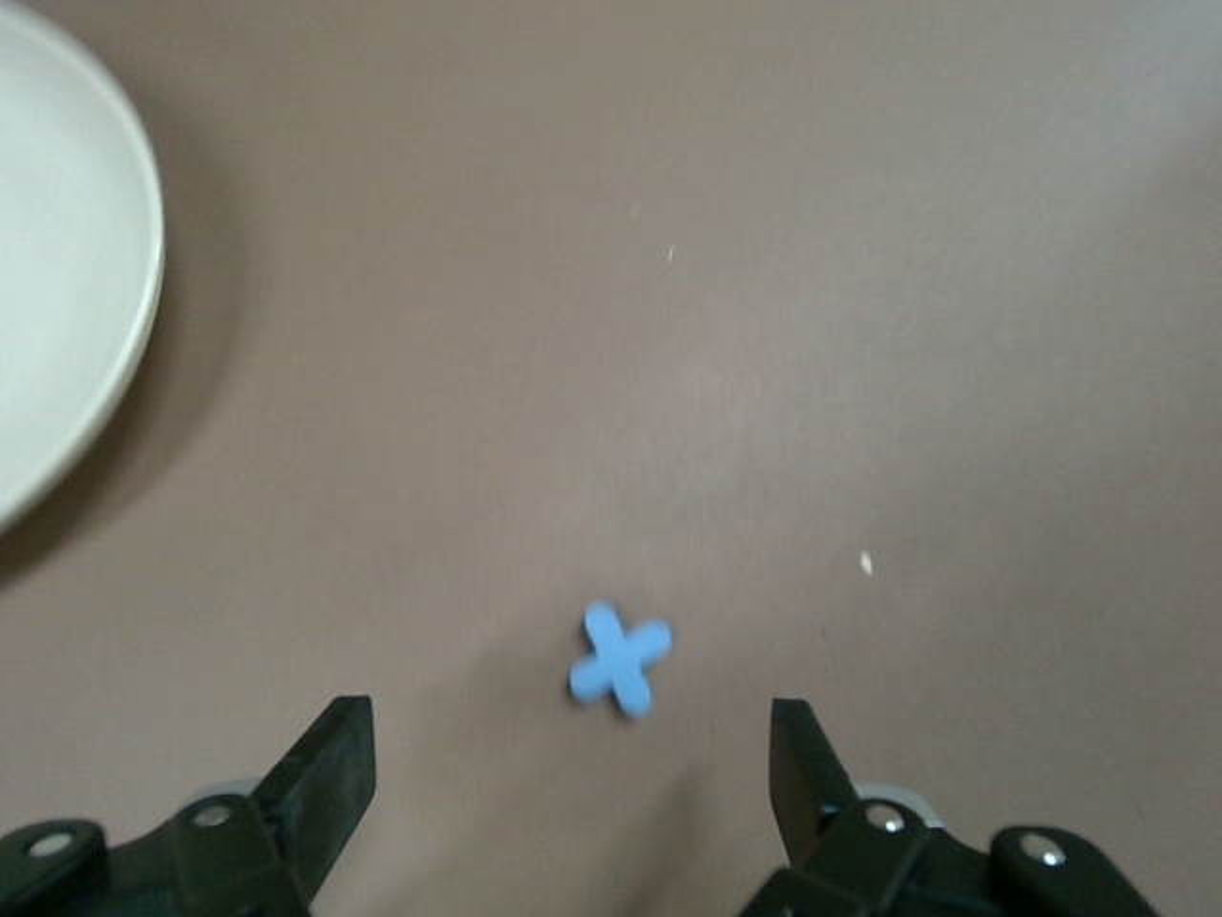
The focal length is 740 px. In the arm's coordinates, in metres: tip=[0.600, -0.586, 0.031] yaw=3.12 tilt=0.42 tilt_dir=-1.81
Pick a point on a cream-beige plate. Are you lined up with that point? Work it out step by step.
Cream-beige plate: pixel (58, 289)
Where the gripper would land: (567, 741)
Error right in the image ≈ -0.151 m
Error up in the image ≈ 0.128 m
Image right, in the arm's axes = (cos(yaw), sin(yaw)) = (cos(3.12), sin(3.12)) = (-1.000, 0.022)
Image up, in the arm's axes = (-sin(yaw), cos(yaw)) = (-0.022, -1.000)
Move = error right × image right + error up × image up = -0.151 × (-1.000, 0.022) + 0.128 × (-0.022, -1.000) = (0.148, -0.131) m
New position = tip + move = (0.600, -0.586) + (0.148, -0.131) = (0.748, -0.717) m
Length of the move = √(0.148² + (-0.131)²) = 0.198 m
Lined up (within 0.02 m)? 0.198 ≥ 0.02, so no
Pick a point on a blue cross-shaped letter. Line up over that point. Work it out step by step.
Blue cross-shaped letter: pixel (619, 660)
Where the gripper would land: (567, 741)
Error right in the image ≈ 0.014 m
Error up in the image ≈ 0.020 m
Image right, in the arm's axes = (cos(yaw), sin(yaw)) = (cos(3.12), sin(3.12)) = (-1.000, 0.022)
Image up, in the arm's axes = (-sin(yaw), cos(yaw)) = (-0.022, -1.000)
Move = error right × image right + error up × image up = 0.014 × (-1.000, 0.022) + 0.020 × (-0.022, -1.000) = (-0.014, -0.020) m
New position = tip + move = (0.600, -0.586) + (-0.014, -0.020) = (0.586, -0.606) m
Length of the move = √((-0.014)² + (-0.020)²) = 0.024 m
Lined up already (within 0.02 m)? 0.024 ≥ 0.02, so no
